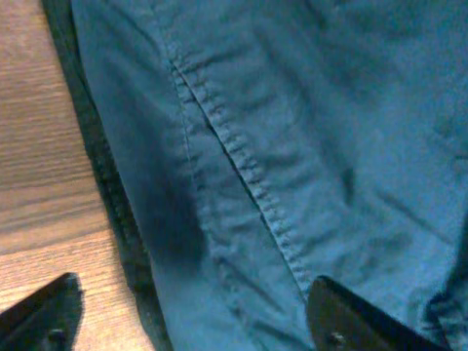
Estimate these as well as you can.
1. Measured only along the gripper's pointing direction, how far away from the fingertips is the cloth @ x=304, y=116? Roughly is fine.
Approx. 9 centimeters
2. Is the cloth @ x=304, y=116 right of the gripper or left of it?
Right
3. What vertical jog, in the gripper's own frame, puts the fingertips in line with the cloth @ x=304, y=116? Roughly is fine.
Up 3 centimeters
